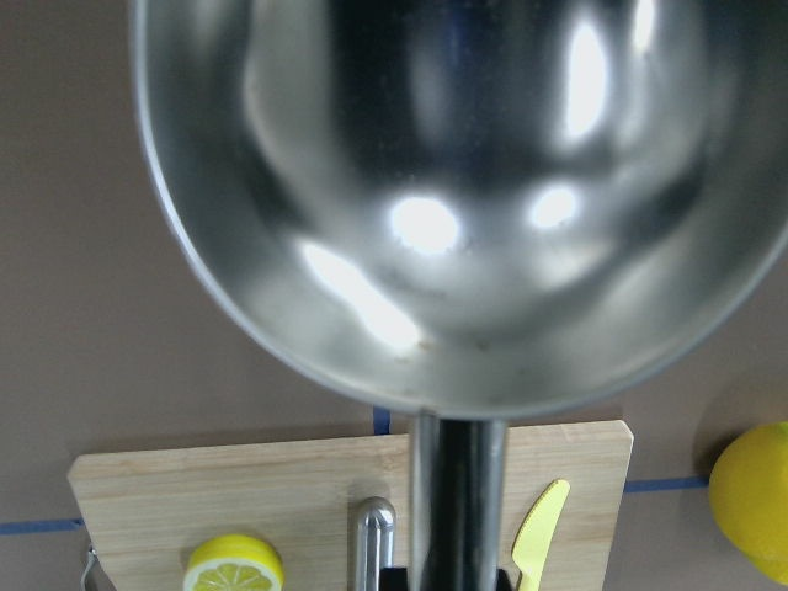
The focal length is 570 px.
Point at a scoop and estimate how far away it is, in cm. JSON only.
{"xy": [443, 184], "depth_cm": 14.6}
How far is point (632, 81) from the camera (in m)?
0.14
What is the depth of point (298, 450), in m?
0.33
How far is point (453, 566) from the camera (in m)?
0.10
